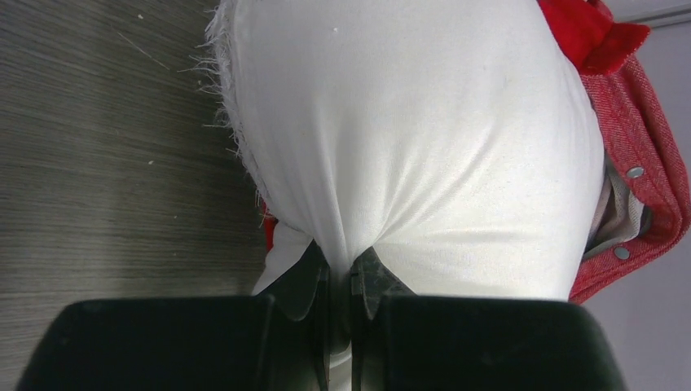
Between point (94, 291) and point (553, 339), the greater distance from the camera belongs to point (94, 291).
In this image, point (653, 328) is behind point (92, 206) by roughly 449 mm.
Checking point (68, 249) against point (356, 48), the one with less depth is point (356, 48).
Relative to the camera, point (447, 99) sits at a depth of 177 mm.
The direct distance between point (447, 99) and point (653, 328) works out to 816 mm.
